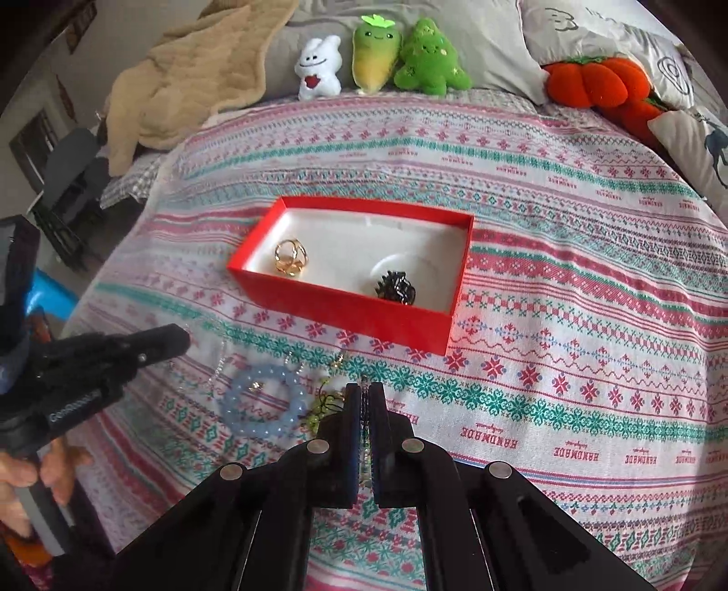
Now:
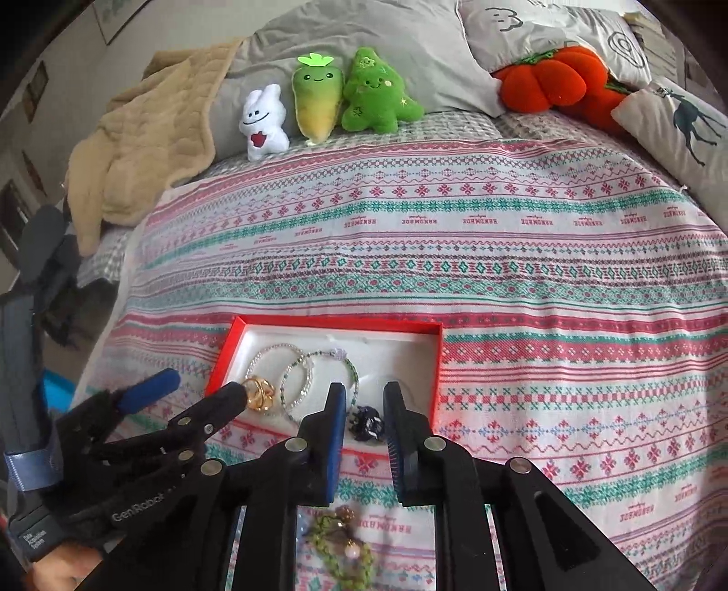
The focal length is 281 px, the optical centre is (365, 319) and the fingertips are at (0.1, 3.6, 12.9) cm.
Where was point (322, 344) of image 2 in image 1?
[358, 229]
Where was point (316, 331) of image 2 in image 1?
[356, 215]
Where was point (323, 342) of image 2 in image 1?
[360, 226]
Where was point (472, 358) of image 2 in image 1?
[493, 268]
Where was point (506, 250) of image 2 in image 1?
[532, 197]
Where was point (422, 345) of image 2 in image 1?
[453, 235]
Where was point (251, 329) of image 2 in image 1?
[290, 212]
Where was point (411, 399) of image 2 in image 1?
[437, 280]
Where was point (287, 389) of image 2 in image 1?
[317, 261]
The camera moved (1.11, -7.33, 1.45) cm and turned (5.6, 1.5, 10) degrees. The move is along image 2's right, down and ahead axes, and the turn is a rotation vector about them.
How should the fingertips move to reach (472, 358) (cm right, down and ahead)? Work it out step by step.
In image 1: (493, 268)
Lens distortion: too large to triangulate
Estimated depth ~ 21.9 cm
Right of the camera ~ 8.9 cm
Down from the camera ~ 3.2 cm
From the fingertips = (right, down, depth) - fingertips = (8.9, 3.2, 21.9) - (0.1, 3.6, 12.9) = (8.8, -0.4, 9.0) cm
Between the fingers? no
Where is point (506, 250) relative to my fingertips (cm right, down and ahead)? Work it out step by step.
In image 1: (532, 197)
Lens distortion: too large to triangulate
Estimated depth ~ 26.9 cm
Right of the camera ~ 15.2 cm
Down from the camera ~ -7.5 cm
From the fingertips = (right, down, depth) - fingertips = (15.2, -7.5, 26.9) - (0.1, 3.6, 12.9) = (15.1, -11.1, 14.0) cm
Between the fingers? no
